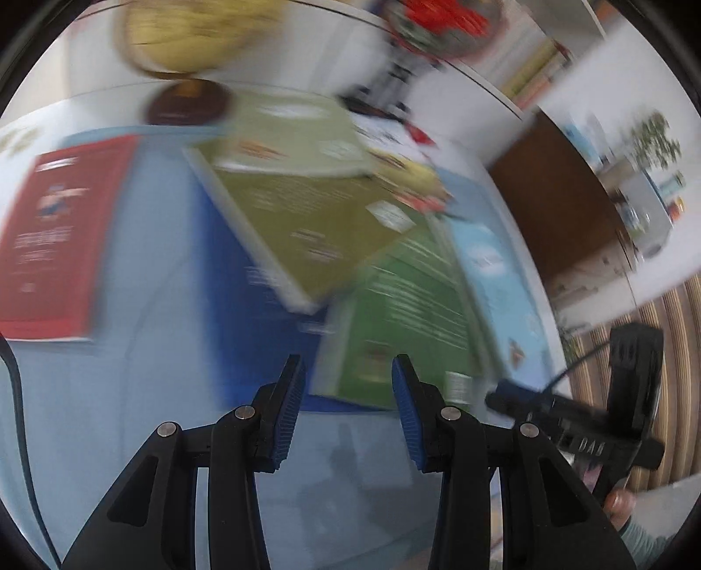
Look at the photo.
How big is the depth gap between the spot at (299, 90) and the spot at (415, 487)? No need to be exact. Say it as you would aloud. eight inches
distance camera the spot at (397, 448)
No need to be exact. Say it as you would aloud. eight inches
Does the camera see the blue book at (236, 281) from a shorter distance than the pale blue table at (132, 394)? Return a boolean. false
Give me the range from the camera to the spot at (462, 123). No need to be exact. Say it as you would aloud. nineteen inches
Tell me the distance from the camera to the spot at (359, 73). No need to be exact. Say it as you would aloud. fourteen inches
